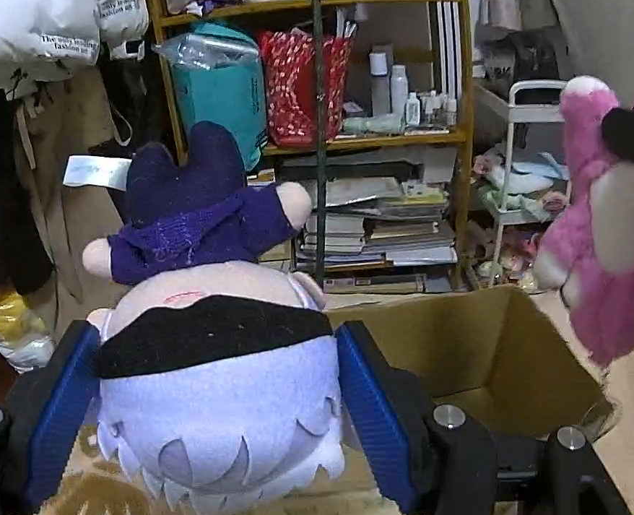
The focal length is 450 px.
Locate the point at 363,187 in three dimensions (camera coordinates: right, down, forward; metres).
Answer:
(0.117, -0.168, 1.083)

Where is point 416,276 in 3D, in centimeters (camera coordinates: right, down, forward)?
(26.9, 5.3, 118.4)

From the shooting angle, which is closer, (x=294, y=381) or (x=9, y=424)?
(x=9, y=424)

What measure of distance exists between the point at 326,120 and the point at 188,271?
2.923ft

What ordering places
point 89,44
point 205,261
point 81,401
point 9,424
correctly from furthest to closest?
point 89,44, point 205,261, point 81,401, point 9,424

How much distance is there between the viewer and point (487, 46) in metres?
0.926

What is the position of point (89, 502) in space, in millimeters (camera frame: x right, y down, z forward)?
(-171, 207, 290)

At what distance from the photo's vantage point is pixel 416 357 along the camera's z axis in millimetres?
348

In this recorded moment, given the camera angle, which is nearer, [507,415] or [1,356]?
[507,415]

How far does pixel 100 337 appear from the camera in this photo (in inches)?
4.12

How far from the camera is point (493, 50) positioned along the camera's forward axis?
2.952ft

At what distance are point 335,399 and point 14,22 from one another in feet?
2.113

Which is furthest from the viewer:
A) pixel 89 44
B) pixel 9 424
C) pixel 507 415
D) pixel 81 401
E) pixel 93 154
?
pixel 93 154

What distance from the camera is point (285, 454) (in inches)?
3.75

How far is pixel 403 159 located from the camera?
3.555 feet

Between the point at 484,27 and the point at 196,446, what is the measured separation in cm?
128.7

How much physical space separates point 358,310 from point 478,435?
24.5 cm

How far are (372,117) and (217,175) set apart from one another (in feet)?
3.154

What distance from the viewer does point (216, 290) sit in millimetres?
105

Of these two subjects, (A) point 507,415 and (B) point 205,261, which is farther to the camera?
(A) point 507,415

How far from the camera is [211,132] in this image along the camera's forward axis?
5.08 inches

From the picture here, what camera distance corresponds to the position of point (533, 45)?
2.541ft

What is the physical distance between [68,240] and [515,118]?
1012 mm
